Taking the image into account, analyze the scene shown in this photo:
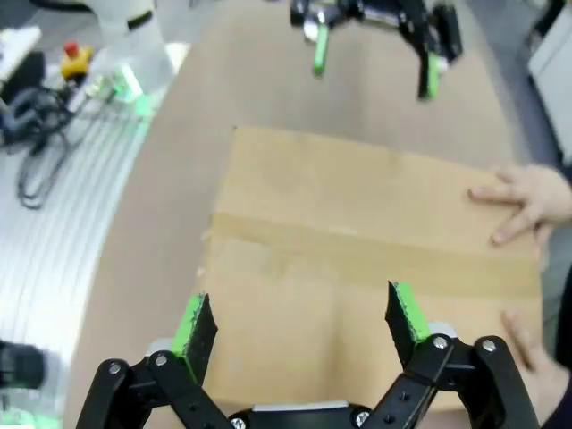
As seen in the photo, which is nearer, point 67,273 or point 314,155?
point 314,155

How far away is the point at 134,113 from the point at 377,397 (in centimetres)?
64.5

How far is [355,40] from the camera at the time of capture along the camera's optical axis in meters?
0.545

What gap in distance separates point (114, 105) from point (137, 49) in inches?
5.56

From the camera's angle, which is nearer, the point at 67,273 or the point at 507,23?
the point at 67,273

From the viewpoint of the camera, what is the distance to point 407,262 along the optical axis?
10.52 inches

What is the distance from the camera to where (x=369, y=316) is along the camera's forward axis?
0.246 meters

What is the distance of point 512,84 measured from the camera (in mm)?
1885

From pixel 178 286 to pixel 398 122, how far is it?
389 millimetres

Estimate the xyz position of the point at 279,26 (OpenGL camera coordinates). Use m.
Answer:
(-0.013, 0.378, -0.547)

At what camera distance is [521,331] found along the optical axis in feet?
0.783

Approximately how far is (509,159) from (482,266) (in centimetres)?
31.9

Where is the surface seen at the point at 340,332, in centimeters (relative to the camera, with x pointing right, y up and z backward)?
(4.2, -8.5, -23.9)

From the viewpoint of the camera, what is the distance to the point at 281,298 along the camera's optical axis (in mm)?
246

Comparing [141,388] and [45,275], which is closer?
[141,388]

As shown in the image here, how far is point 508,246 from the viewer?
28.0 centimetres

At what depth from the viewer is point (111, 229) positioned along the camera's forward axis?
36.3 cm
